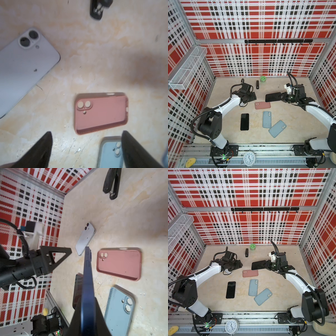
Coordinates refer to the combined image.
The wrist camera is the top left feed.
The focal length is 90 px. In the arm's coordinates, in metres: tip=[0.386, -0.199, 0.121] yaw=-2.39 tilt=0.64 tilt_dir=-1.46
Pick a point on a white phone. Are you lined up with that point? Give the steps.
White phone: at (7, 72)
Spot straight below the gripper: (63, 111)
Offset right in the image ≈ -0.092 m
Offset up in the image ≈ 0.068 m
Image right, in the arm's axes = (cos(yaw), sin(yaw)) = (cos(-2.39), sin(-2.39)) = (-0.731, -0.683)
Image up, in the arm's axes = (-sin(yaw), cos(yaw)) = (0.683, -0.731)
Move = offset right × image right + offset up × image up = -0.092 × (-0.731, -0.683) + 0.068 × (0.683, -0.731) = (0.114, 0.013) m
Target = tip + move = (0.386, -0.199) + (0.114, 0.013) = (0.500, -0.186) m
Length of the move = √(0.114² + 0.013²) = 0.115 m
Lined up (within 0.02 m)? 0.115 ≥ 0.02, so no
